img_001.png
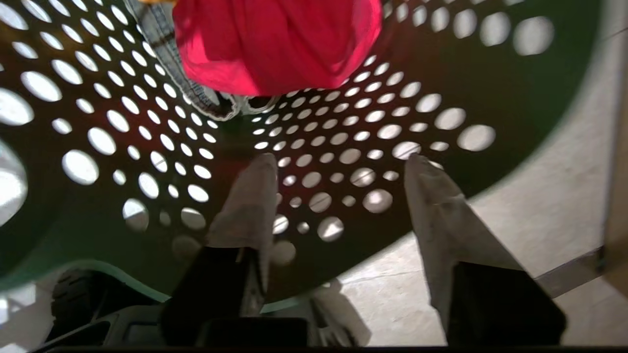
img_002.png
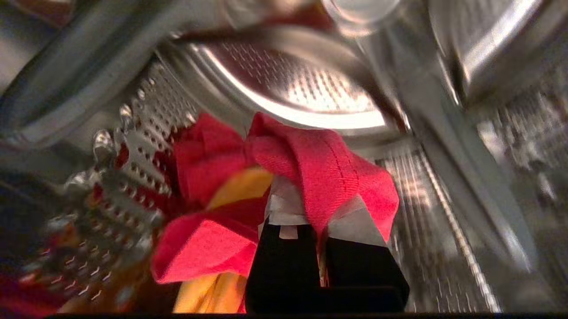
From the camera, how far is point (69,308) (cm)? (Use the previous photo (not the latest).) 47.8 centimeters
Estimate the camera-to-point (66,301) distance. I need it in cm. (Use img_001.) 48.7 centimeters
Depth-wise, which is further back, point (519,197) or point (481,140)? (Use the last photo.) Point (481,140)
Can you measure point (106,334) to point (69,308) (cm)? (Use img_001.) 16.5 centimeters
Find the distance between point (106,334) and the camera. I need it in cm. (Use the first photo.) 37.4 centimeters
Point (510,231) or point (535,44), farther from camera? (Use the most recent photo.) Point (535,44)
